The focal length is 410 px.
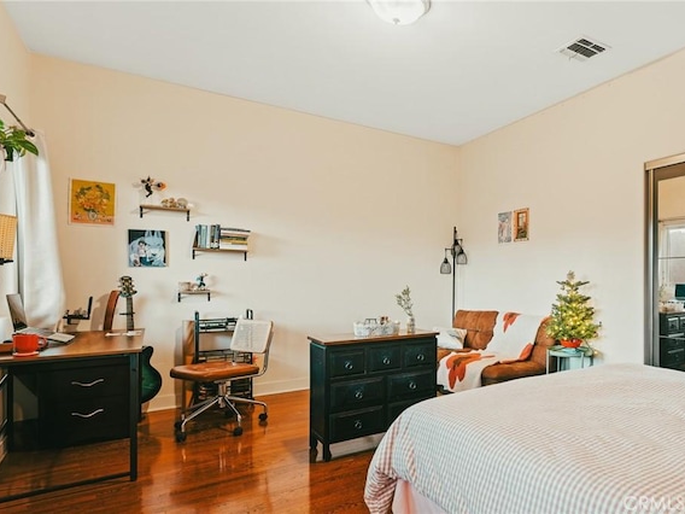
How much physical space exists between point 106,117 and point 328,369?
295 cm

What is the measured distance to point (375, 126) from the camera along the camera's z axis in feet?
16.0

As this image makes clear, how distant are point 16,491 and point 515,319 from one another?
4227mm

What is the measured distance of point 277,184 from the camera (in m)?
4.35

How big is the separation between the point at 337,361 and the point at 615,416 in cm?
156

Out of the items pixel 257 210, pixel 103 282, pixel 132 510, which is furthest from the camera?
pixel 257 210

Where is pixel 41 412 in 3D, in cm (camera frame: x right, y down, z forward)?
(-184, 95, 252)

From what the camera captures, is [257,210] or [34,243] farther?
[257,210]

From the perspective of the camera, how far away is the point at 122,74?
12.1ft

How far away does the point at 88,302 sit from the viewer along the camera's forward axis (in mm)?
3517

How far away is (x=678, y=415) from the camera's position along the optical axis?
1.63 metres

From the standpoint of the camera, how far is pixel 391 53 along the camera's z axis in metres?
3.25

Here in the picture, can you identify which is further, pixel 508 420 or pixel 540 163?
pixel 540 163

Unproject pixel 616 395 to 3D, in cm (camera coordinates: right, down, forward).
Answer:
(126, 63, 188)

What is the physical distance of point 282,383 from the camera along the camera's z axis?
4.30 metres

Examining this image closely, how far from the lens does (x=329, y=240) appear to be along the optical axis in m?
4.63

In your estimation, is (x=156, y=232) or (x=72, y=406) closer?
(x=72, y=406)

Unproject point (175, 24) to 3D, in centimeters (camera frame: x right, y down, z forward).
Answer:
(-119, -165, 293)

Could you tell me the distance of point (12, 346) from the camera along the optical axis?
228 cm

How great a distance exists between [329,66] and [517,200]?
260 cm

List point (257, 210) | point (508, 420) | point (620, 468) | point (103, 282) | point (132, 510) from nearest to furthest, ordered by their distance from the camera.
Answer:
point (620, 468), point (508, 420), point (132, 510), point (103, 282), point (257, 210)

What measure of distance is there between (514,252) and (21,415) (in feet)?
15.8

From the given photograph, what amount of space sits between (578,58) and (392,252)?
8.69 feet
